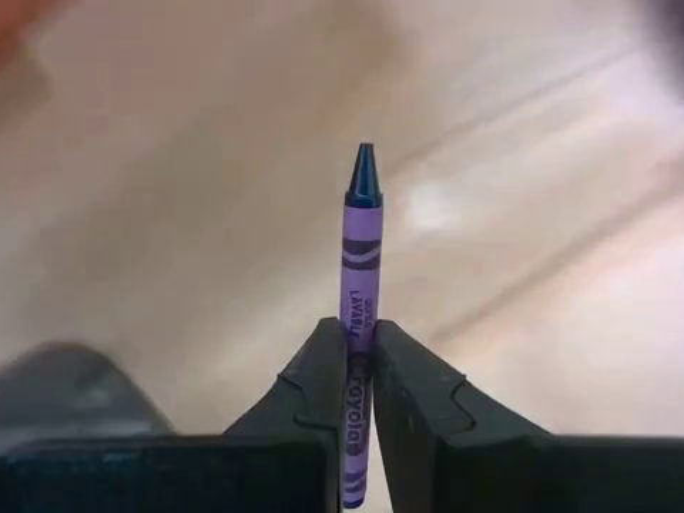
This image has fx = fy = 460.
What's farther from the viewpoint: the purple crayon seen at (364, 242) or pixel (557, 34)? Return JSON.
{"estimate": "pixel (557, 34)"}
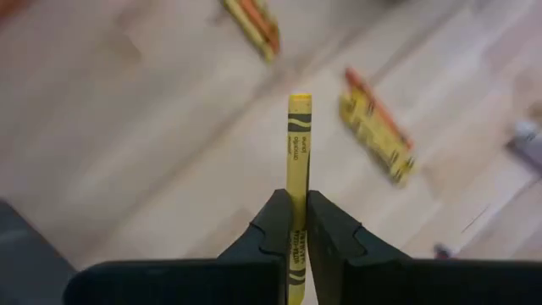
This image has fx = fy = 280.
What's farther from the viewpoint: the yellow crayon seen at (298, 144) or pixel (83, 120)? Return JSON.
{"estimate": "pixel (83, 120)"}
